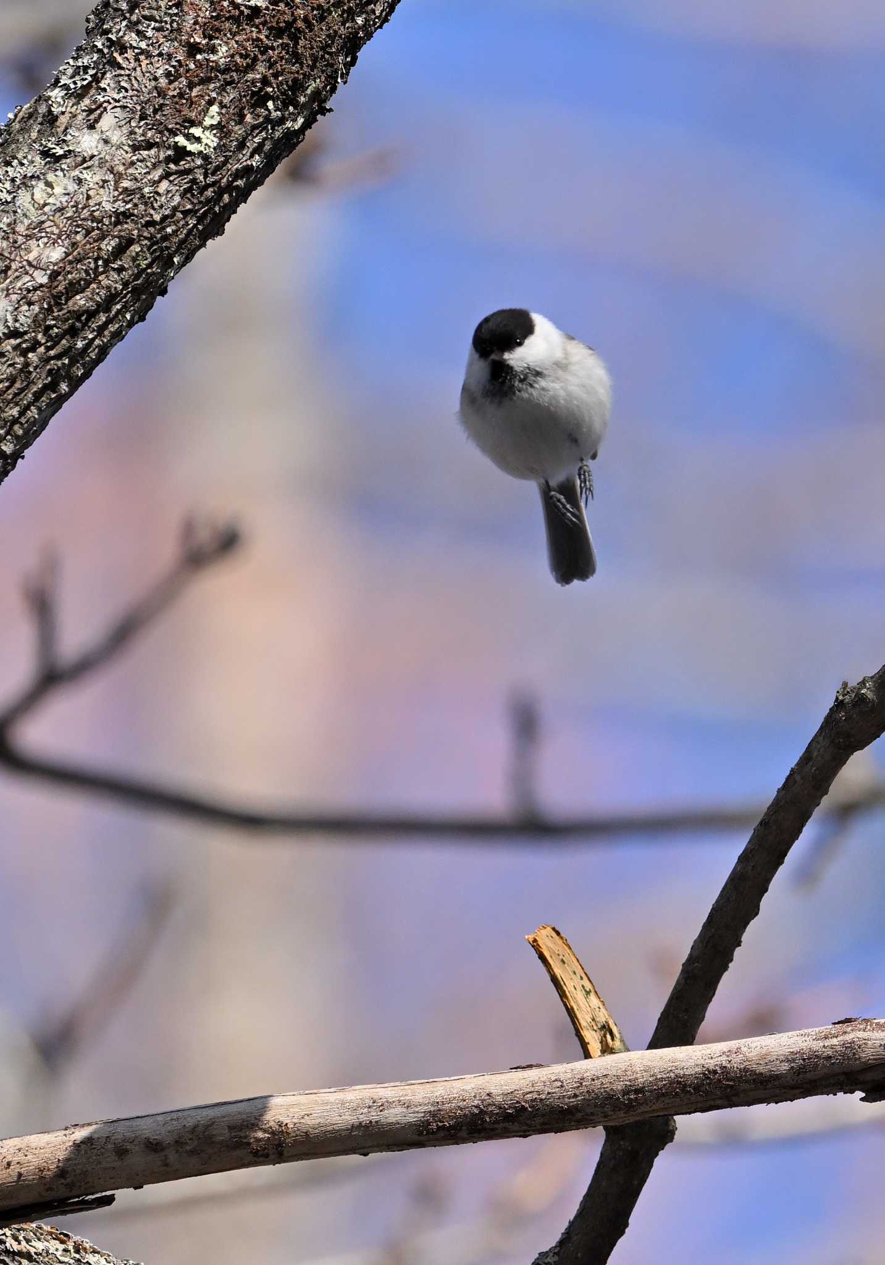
**what is distance between the small bird near x=541, y=422 and the out-of-focus branch near x=106, y=981
Give it in cm. No need to be exact.**
~31 centimeters

**Looking at the picture, what's the actual width of the small bird near x=541, y=422? Give it in cm. No need to be exact.**
~5 centimeters

**Between the small bird near x=541, y=422 and the out-of-focus branch near x=106, y=981, which is nearer the lens?**
The small bird

